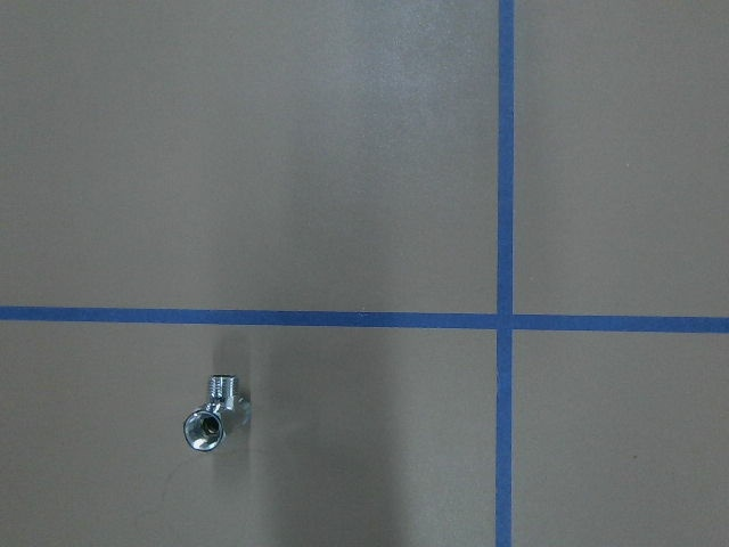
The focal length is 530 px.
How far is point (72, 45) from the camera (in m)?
0.39
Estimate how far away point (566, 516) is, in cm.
34.1
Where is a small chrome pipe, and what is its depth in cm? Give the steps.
Location: (213, 421)
Edge pixels: (199, 451), (237, 385)
Apparent size = √((237 − 199)² + (451 − 385)²) = 76 px
Physical size ≈ 4.7 cm
Depth = focal length × physical size ÷ apparent size = 530 × 4.7 ÷ 76 = 32.8 cm
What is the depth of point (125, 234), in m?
0.38
